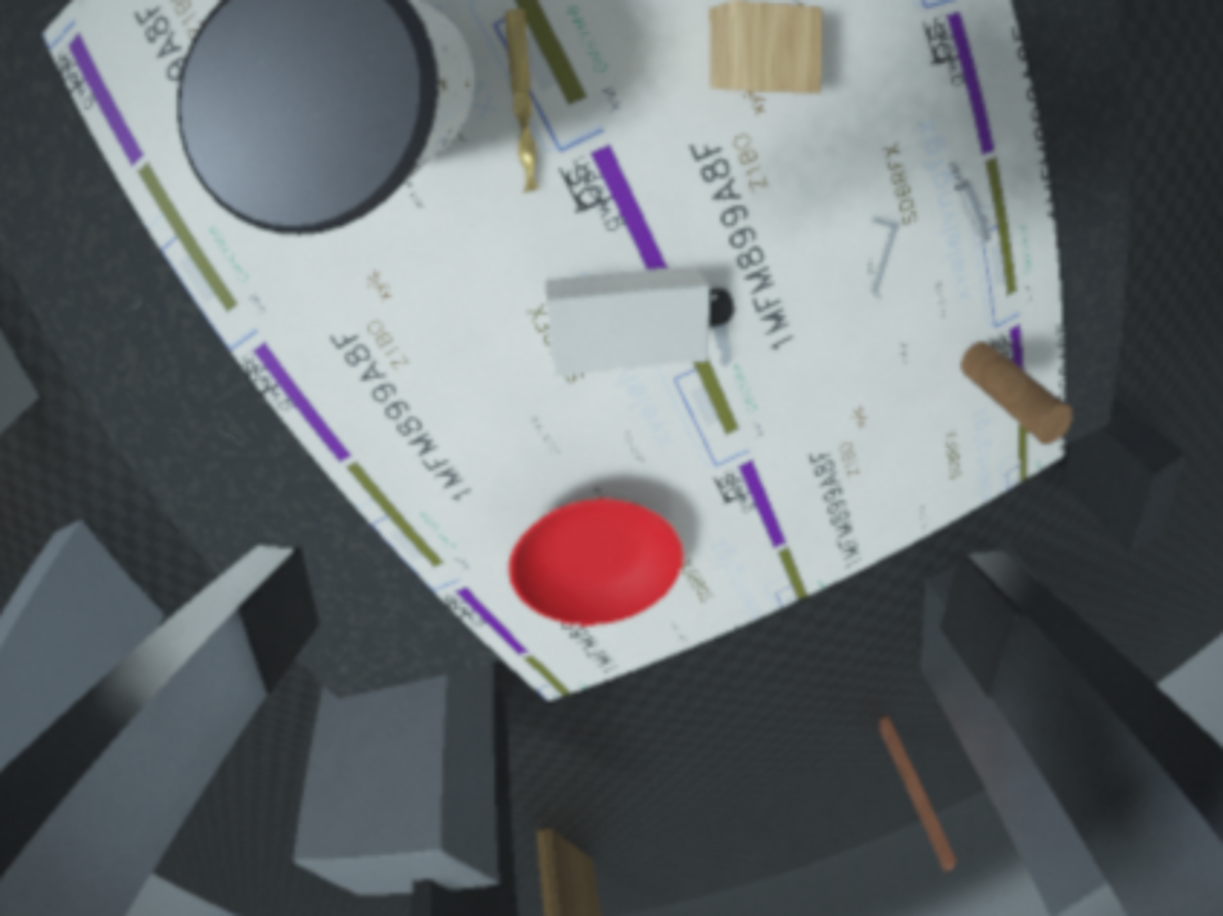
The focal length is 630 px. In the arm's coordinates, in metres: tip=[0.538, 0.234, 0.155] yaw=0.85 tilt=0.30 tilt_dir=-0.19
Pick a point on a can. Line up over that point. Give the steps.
Can: at (319, 93)
Where the gripper would land: (559, 236)
Error right in the image ~ -0.061 m
Error up in the image ~ 0.071 m
Image right, in the arm's axes = (cos(yaw), sin(yaw)) = (cos(0.85), sin(0.85)) = (0.660, 0.751)
Image up, in the arm's axes = (-sin(yaw), cos(yaw)) = (-0.751, 0.660)
Move = error right * image right + error up * image up = -0.061 * (0.660, 0.751) + 0.071 * (-0.751, 0.660) = (-0.094, 0.001) m
Goal = tip + move = (0.538, 0.234) + (-0.094, 0.001) = (0.444, 0.235) m
Distance to move = sqrt((-0.094)**2 + 0.001**2) = 0.094 m
Lined up to begin with (within 0.02 m)? 0.094 >= 0.02, so no
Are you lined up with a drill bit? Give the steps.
Drill bit: at (521, 93)
Where the gripper would land: (559, 236)
Error right in the image ~ -0.014 m
Error up in the image ~ 0.063 m
Image right, in the arm's axes = (cos(yaw), sin(yaw)) = (cos(0.85), sin(0.85)) = (0.660, 0.751)
Image up, in the arm's axes = (-sin(yaw), cos(yaw)) = (-0.751, 0.660)
Move = error right * image right + error up * image up = -0.014 * (0.660, 0.751) + 0.063 * (-0.751, 0.660) = (-0.057, 0.031) m
Goal = tip + move = (0.538, 0.234) + (-0.057, 0.031) = (0.481, 0.265) m
Distance to move = sqrt((-0.057)**2 + 0.031**2) = 0.065 m
Lined up (within 0.02 m)? 0.065 >= 0.02, so no
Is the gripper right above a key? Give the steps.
Key: at (721, 322)
Where the gripper would land: (559, 236)
Error right in the image ~ 0.074 m
Error up in the image ~ -0.044 m
Image right, in the arm's axes = (cos(yaw), sin(yaw)) = (cos(0.85), sin(0.85)) = (0.660, 0.751)
Image up, in the arm's axes = (-sin(yaw), cos(yaw)) = (-0.751, 0.660)
Move = error right * image right + error up * image up = 0.074 * (0.660, 0.751) + (-0.044) * (-0.751, 0.660) = (0.082, 0.027) m
Goal = tip + move = (0.538, 0.234) + (0.082, 0.027) = (0.620, 0.261) m
Distance to move = sqrt(0.082**2 + 0.027**2) = 0.086 m
Lined up (within 0.02 m)? 0.086 >= 0.02, so no
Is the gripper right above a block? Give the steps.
Block: at (628, 319)
Where the gripper would land: (559, 236)
Error right in the image ~ 0.026 m
Error up in the image ~ -0.030 m
Image right, in the arm's axes = (cos(yaw), sin(yaw)) = (cos(0.85), sin(0.85)) = (0.660, 0.751)
Image up, in the arm's axes = (-sin(yaw), cos(yaw)) = (-0.751, 0.660)
Move = error right * image right + error up * image up = 0.026 * (0.660, 0.751) + (-0.030) * (-0.751, 0.660) = (0.040, 0.000) m
Goal = tip + move = (0.538, 0.234) + (0.040, 0.000) = (0.578, 0.234) m
Distance to move = sqrt(0.040**2 + 0.000**2) = 0.040 m
Lined up (within 0.02 m)? 0.040 >= 0.02, so no
